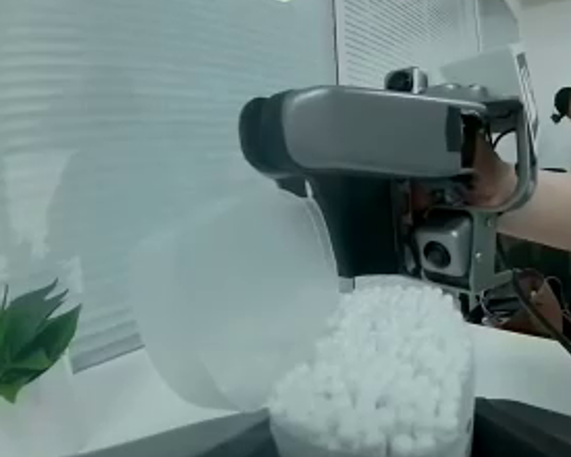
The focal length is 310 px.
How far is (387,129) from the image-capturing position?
101 millimetres

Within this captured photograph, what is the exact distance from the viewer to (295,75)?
674 mm

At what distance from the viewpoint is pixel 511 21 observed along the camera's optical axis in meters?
1.718

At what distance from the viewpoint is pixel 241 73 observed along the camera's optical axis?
603 millimetres

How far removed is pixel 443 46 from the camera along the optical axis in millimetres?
1075

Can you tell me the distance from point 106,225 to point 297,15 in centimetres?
57.5

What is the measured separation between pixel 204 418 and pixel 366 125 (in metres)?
0.333

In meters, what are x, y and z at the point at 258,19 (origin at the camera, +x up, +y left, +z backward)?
(0.424, 0.077, -0.609)

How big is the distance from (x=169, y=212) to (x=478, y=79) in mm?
504

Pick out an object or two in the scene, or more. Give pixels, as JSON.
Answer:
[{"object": "translucent lid", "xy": [219, 312]}, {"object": "clear cotton swab container", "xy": [374, 447]}]

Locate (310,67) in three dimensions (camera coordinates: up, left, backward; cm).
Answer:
(36.8, -4.1, -69.3)

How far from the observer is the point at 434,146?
107mm

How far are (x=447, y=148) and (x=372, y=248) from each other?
8.3 cm

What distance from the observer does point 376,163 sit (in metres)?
0.103

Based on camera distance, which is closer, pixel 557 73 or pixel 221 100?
pixel 221 100

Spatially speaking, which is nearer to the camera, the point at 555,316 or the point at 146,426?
the point at 146,426

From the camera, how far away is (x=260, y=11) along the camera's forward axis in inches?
23.99

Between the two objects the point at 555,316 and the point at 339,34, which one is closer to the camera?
the point at 339,34
